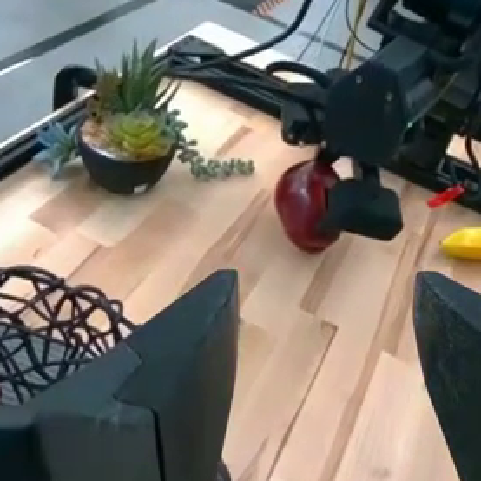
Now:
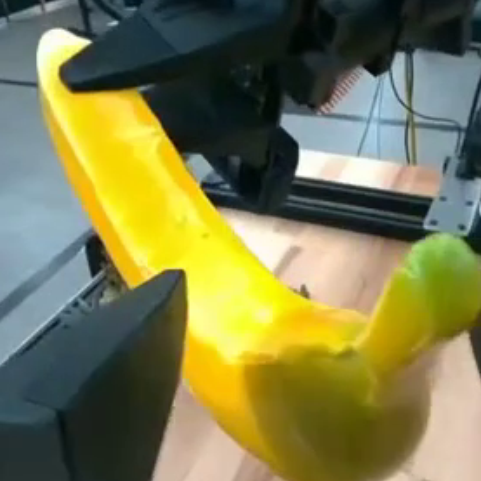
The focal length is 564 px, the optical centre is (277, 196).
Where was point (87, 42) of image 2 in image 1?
moved
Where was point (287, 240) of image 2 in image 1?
[241, 119]
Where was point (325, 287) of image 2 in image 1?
[267, 165]
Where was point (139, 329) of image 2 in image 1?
on the gripper
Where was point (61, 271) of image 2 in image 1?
out of view
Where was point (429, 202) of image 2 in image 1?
hidden
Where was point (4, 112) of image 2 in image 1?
out of view
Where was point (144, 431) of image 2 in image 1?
on the gripper
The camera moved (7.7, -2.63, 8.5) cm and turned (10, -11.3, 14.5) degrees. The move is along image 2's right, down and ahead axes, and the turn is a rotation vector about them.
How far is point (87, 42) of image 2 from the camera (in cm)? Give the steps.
In image 1: it moved, so can't triangulate
Estimated depth ≈ 20.1 cm
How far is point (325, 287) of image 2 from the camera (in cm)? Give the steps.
In image 1: (267, 165)
Lens distortion: small
Corrected for the turn = (267, 165) rotated by (-10, 11.3, -14.5) degrees = (384, 253)
Disparity in x = 384 − 325 = 59 px
Pixels from centre = 384 − 277 = 107 px
Depth = (focal length × move right − pixels from centre × move ahead) / disparity = (564 × 7.7 − 107 × 8.5) / 59 = (4342.8 − 909.5) / 59 = 3433.3 / 59 = 58.2 cm
